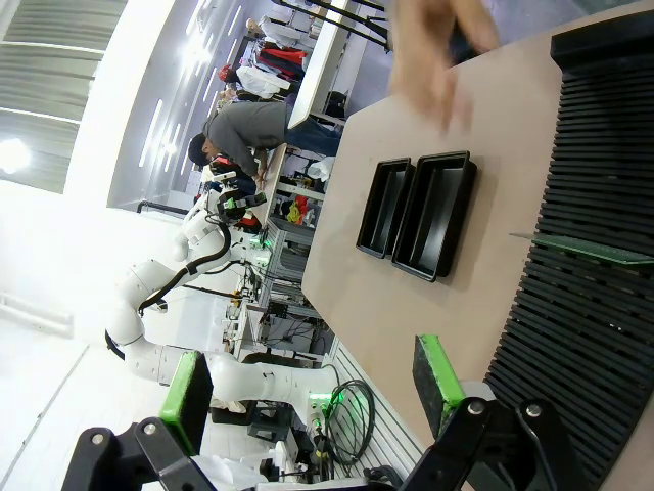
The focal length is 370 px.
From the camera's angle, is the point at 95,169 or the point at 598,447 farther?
the point at 95,169

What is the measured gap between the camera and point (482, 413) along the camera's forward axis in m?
0.089

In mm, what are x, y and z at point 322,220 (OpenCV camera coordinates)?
(-19, -106, 1148)

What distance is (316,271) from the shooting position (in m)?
1.090

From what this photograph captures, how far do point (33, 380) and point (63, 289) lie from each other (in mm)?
1229

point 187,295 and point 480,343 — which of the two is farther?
point 187,295

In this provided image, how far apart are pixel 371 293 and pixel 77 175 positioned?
4138 millimetres

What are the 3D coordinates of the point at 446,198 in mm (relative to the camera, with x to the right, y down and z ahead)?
(183, -86, 552)

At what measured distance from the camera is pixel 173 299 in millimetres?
2763

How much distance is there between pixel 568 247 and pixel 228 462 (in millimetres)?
1290

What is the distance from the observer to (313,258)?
3.774 feet

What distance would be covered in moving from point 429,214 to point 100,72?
14.240 feet

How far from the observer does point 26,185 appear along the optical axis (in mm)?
3246

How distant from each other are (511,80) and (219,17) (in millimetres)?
6322

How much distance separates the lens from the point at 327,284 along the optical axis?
974 mm

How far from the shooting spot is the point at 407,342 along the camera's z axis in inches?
22.37

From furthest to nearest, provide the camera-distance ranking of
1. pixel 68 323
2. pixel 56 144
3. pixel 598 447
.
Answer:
pixel 68 323
pixel 56 144
pixel 598 447

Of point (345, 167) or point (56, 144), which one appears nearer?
point (345, 167)

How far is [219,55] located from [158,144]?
2044 mm

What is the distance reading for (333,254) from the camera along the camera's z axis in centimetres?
98.5

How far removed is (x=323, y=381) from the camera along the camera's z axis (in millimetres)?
1081

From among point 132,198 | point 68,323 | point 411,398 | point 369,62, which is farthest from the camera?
point 132,198

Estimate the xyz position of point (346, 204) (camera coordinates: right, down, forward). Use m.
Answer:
(0.049, -0.135, 0.983)
